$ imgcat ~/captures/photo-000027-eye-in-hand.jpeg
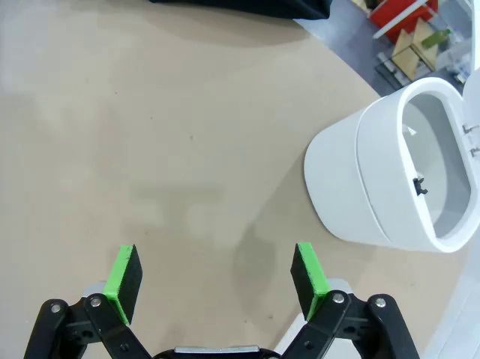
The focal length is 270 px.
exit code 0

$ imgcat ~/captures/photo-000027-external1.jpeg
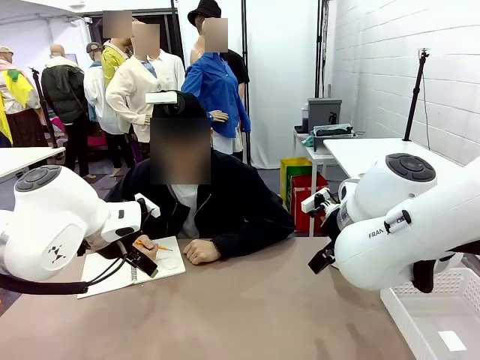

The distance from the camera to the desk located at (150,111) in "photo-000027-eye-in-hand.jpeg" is 10 inches.
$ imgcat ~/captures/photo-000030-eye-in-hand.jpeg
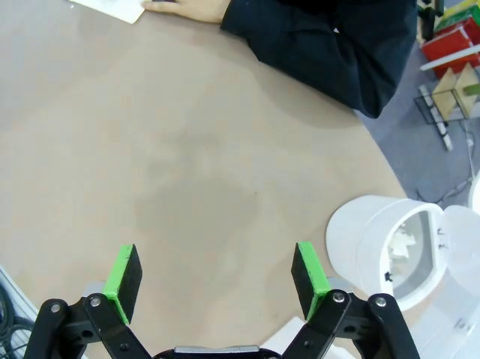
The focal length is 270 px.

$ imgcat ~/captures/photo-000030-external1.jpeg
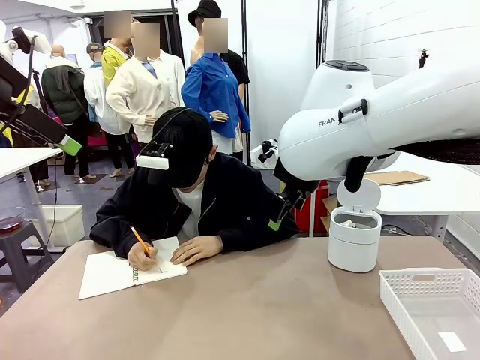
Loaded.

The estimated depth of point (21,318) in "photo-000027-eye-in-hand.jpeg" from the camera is 8 inches.
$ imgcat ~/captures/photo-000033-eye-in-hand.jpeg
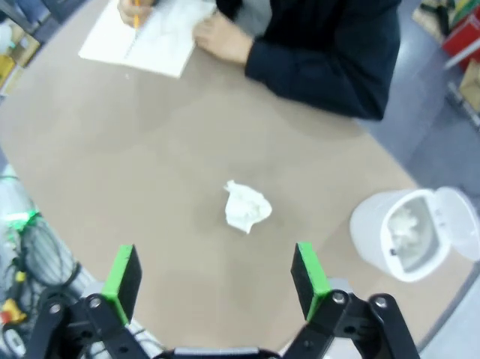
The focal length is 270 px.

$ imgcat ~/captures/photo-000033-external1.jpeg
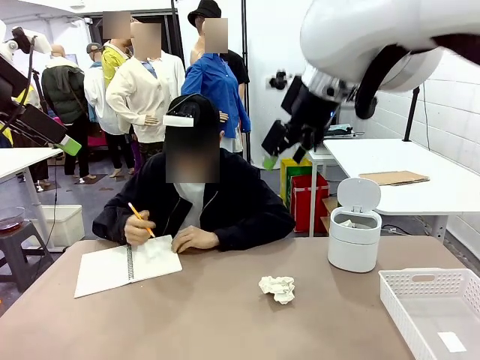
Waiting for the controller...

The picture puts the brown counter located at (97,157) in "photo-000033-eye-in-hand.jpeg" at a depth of 20 inches.
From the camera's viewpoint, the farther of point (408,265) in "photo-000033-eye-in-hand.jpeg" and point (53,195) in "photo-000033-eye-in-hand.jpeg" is point (53,195) in "photo-000033-eye-in-hand.jpeg".
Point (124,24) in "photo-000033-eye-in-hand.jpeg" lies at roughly 20 inches from the camera.
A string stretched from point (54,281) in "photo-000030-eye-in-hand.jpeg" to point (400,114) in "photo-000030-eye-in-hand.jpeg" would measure 71 inches.
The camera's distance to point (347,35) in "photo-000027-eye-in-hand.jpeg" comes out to 57 inches.
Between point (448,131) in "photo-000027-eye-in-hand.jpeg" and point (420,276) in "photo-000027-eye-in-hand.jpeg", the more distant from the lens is point (420,276) in "photo-000027-eye-in-hand.jpeg".
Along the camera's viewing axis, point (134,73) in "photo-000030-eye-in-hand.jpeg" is 13 inches out.
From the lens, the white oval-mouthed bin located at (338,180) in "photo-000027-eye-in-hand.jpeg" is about 9 inches away.
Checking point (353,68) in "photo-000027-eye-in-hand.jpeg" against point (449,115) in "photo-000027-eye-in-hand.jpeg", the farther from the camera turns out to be point (353,68) in "photo-000027-eye-in-hand.jpeg".
